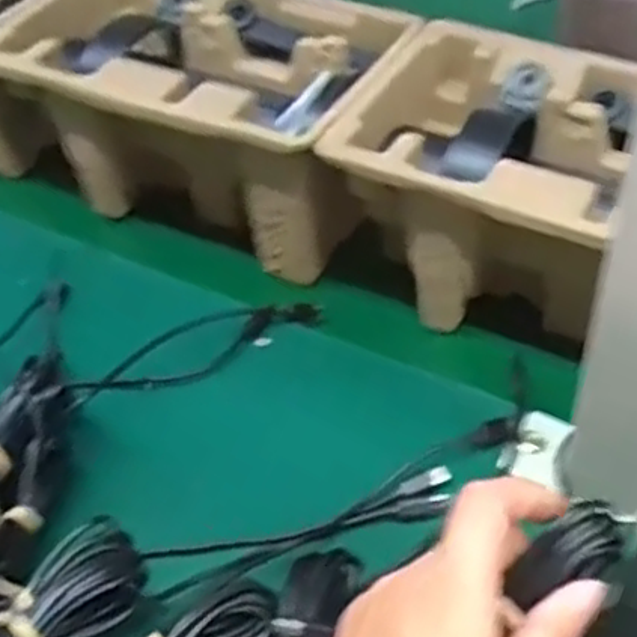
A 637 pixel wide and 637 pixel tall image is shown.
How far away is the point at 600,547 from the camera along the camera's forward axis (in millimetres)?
336

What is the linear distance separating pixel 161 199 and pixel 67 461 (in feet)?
0.674

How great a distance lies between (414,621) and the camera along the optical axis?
30.1 cm

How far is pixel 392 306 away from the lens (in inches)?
20.97

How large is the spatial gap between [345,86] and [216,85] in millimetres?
69

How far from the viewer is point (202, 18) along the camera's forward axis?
576 millimetres

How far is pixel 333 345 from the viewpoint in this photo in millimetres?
523

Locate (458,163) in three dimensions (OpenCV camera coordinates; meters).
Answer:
(0.070, -0.078, 0.480)

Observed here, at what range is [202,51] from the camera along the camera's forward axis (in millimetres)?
581

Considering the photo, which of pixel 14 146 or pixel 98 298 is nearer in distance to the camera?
pixel 98 298

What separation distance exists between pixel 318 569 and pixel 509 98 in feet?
0.884

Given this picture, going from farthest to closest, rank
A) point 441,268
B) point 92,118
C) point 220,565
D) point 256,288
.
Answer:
1. point 256,288
2. point 92,118
3. point 441,268
4. point 220,565

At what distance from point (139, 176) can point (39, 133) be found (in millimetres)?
94

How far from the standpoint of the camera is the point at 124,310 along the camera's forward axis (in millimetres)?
504

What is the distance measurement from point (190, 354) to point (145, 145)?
0.136 metres

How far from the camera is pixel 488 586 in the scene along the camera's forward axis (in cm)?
30.5

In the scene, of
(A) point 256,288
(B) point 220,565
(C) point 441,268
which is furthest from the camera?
(A) point 256,288

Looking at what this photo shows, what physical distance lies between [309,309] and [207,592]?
174 millimetres

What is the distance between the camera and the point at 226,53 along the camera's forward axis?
22.67 inches

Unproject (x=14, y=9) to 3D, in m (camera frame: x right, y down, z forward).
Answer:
(-0.179, -0.182, 0.580)

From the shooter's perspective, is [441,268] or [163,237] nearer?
[441,268]

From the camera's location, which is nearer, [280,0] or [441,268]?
[441,268]

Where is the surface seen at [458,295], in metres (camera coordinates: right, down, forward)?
(0.074, -0.012, 0.502)
